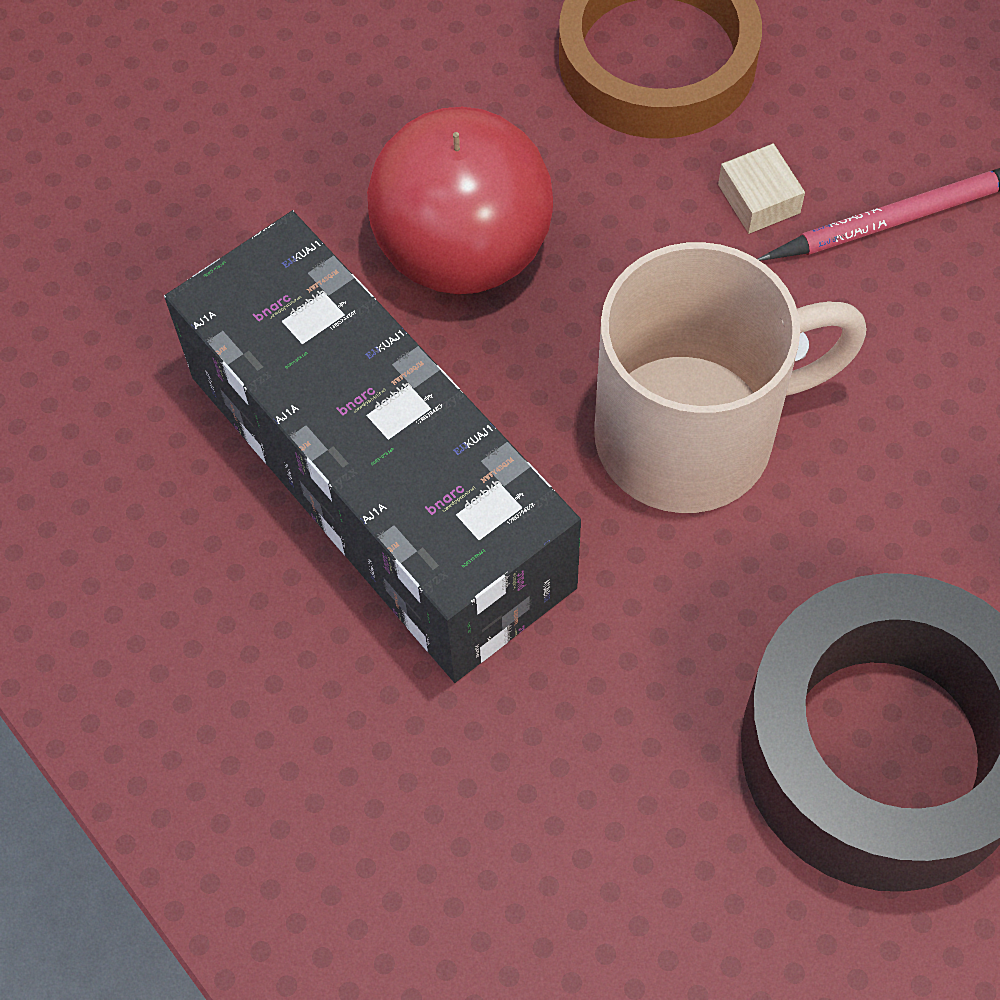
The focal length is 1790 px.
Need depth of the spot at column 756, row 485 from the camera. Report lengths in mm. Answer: around 782 mm
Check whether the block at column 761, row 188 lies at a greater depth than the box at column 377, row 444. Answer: yes
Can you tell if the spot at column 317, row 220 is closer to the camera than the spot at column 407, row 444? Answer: no
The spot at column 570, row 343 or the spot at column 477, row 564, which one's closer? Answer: the spot at column 477, row 564
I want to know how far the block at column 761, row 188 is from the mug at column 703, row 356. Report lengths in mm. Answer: around 88 mm
